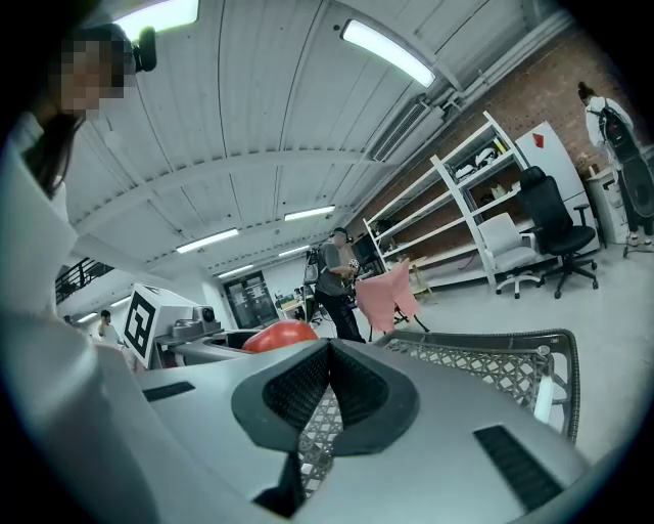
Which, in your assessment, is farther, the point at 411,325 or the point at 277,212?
the point at 277,212

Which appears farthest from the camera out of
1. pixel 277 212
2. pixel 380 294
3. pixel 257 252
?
pixel 257 252

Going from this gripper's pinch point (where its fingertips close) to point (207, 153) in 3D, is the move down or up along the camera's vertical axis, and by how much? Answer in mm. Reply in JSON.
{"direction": "up", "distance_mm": 1418}

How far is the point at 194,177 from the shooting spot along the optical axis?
1.42 meters

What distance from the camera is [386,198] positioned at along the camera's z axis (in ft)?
11.72

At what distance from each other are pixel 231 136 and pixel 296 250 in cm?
412.3

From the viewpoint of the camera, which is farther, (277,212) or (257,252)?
(257,252)

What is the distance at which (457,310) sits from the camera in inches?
62.47

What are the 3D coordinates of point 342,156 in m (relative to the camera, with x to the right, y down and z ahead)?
(0.227, -1.811, 2.314)

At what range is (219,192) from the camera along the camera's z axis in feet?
6.82

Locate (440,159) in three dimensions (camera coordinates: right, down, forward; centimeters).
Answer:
(205.2, -190.6, 215.7)

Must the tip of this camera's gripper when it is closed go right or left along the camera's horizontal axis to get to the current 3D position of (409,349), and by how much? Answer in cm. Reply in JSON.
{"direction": "right", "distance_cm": 28.5}

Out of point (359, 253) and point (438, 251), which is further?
point (359, 253)

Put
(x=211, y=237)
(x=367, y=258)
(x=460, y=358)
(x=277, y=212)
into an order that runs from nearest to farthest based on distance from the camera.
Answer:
(x=460, y=358)
(x=211, y=237)
(x=277, y=212)
(x=367, y=258)

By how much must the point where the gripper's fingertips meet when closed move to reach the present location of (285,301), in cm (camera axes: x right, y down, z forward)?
(-110.2, 92.8, 365.6)

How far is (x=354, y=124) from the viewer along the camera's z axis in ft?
6.07

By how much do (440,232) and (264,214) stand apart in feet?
12.45

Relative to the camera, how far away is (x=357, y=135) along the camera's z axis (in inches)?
82.51

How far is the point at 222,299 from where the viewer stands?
189.02 inches

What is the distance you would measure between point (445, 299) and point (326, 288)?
1935 millimetres

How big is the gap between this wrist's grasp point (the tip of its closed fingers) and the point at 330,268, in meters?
1.52

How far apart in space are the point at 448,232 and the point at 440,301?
136.9cm

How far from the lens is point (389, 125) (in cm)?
191.2

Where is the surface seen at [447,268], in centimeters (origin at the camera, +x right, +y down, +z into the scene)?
(241.6, 12.3, 272.5)

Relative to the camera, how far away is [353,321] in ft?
5.52

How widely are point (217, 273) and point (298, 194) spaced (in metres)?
4.00

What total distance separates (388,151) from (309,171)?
1.49 metres
